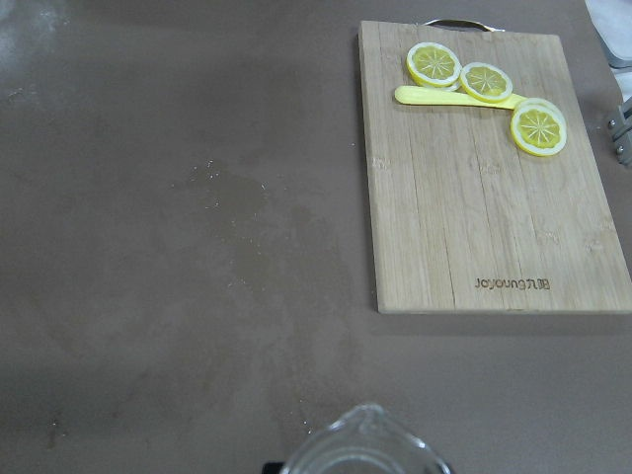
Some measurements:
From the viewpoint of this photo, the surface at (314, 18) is 0.526 m away.
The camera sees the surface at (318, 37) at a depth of 0.516 m.
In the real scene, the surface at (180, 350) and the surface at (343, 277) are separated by 0.150 m, point to point.
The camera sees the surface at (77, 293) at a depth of 0.377 m.
